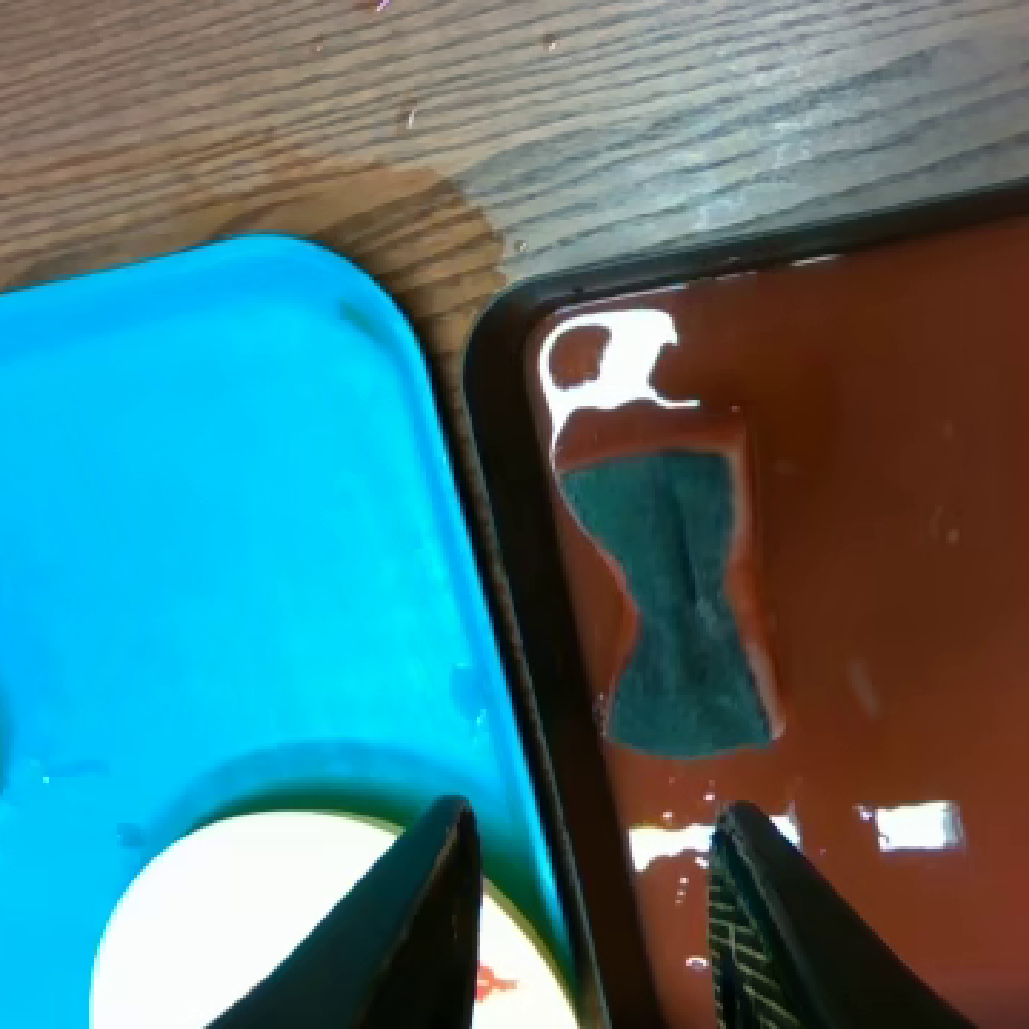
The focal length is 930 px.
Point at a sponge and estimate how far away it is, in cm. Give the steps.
Position in the image: (658, 498)
Edges: (650, 447), (708, 756)
Apparent size = √((708 - 650)² + (756 - 447)²) = 314 px
Physical size ≈ 8.9 cm
Distance from the camera = focal length · physical size / apparent size = 930 · 8.9 / 314 = 26.4 cm
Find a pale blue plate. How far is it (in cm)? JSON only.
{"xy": [87, 615], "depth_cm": 31.8}
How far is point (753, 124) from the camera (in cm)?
24.6
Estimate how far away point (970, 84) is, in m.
0.235
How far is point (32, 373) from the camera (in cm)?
29.9
